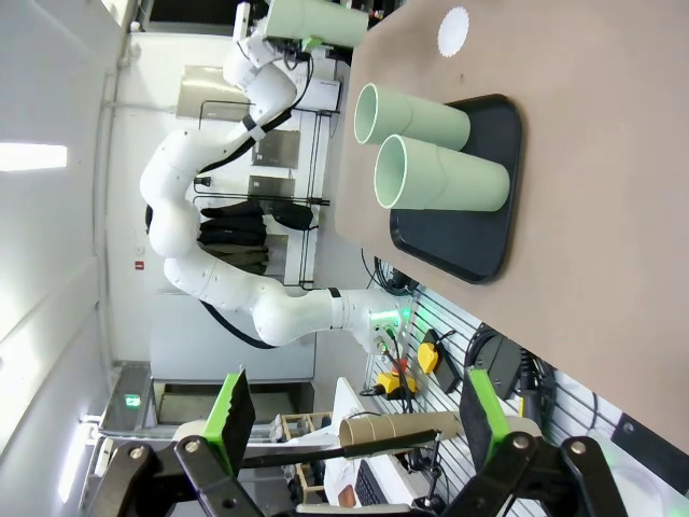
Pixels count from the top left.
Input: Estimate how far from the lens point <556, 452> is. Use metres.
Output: 0.092
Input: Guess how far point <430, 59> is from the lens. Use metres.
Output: 0.645
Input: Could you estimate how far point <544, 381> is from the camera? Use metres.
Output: 0.551
